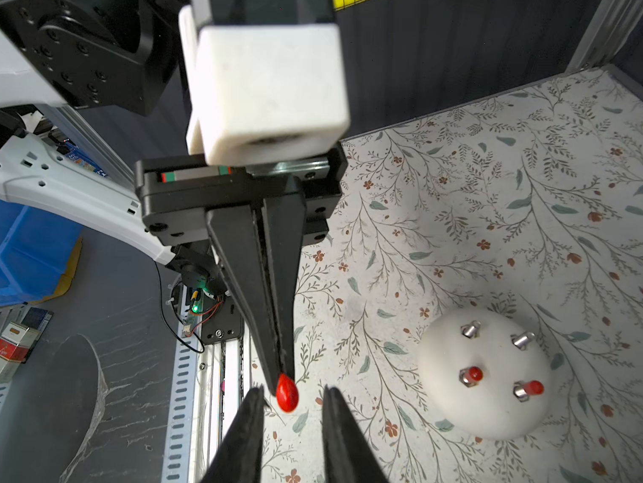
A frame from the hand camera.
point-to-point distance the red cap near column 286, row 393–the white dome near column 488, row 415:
9 in
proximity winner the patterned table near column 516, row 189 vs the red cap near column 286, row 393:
the red cap
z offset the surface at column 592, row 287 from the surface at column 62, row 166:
5 in
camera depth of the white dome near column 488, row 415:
11 in
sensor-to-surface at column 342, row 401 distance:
3 in
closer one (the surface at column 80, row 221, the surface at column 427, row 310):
the surface at column 80, row 221
